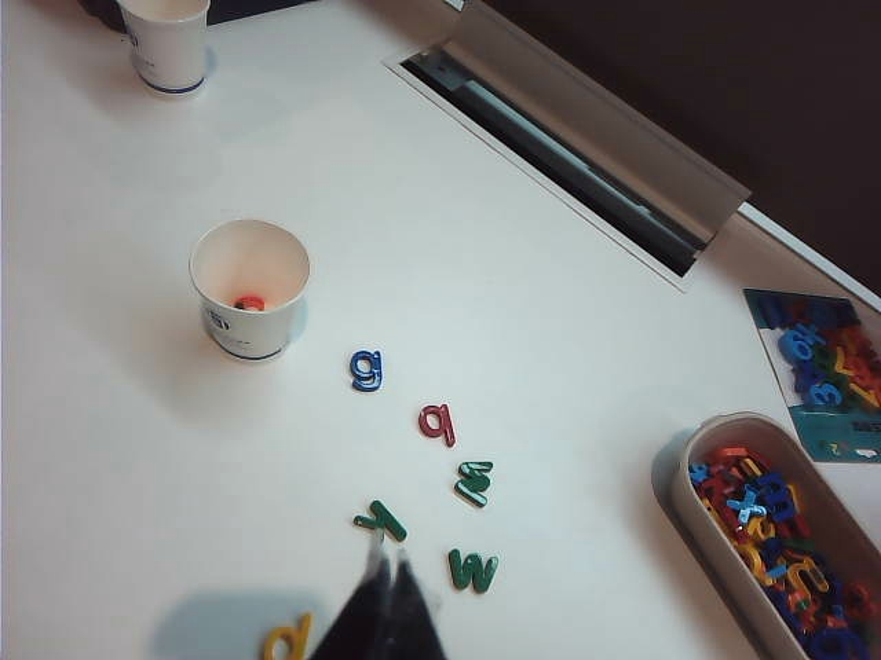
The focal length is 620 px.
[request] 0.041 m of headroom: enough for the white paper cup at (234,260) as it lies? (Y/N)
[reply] N
